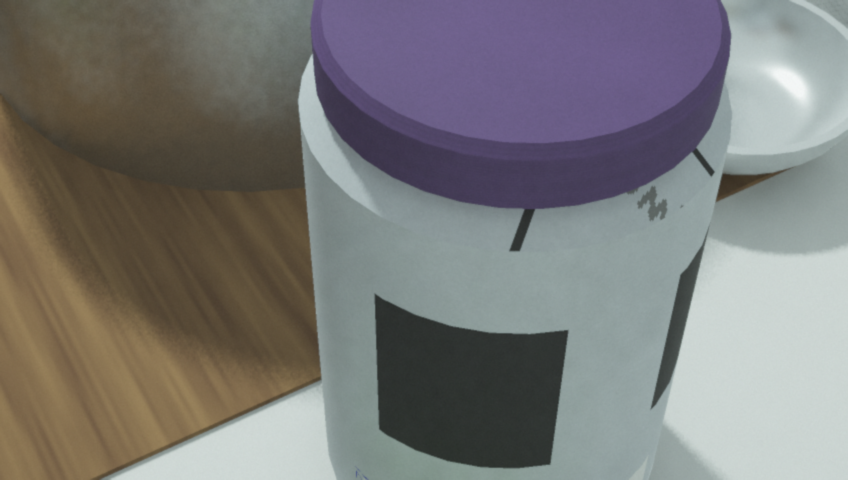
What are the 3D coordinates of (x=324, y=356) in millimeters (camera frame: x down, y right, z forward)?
(25, -22, 284)

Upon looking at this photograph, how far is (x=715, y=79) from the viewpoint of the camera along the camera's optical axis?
8.75 inches

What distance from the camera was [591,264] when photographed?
0.225 m

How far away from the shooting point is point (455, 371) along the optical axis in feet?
0.807

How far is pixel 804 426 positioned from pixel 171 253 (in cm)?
18.0

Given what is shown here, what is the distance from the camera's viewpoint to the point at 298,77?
1.183ft

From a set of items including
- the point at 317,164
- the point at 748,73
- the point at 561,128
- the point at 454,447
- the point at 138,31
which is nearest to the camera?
the point at 561,128

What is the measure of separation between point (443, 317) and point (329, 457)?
9.5 centimetres

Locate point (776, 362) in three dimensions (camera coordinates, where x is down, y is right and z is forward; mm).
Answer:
(33, 95, 350)

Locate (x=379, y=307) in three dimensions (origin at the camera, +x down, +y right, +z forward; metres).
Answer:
(0.013, -0.008, 0.244)

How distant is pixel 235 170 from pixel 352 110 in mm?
171

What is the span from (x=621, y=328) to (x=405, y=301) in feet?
0.134

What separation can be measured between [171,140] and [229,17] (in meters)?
0.051

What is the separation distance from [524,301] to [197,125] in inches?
6.72

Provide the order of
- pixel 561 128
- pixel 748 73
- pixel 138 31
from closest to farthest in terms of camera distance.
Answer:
pixel 561 128 → pixel 138 31 → pixel 748 73

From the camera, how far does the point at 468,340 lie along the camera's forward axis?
0.783 ft

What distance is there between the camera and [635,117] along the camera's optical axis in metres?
0.213

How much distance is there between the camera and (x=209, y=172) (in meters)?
0.386

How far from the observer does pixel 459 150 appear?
21.0 cm

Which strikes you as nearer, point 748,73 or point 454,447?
point 454,447

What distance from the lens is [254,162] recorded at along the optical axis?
38.2 cm

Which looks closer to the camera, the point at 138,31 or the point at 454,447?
the point at 454,447

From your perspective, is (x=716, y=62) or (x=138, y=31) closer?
(x=716, y=62)
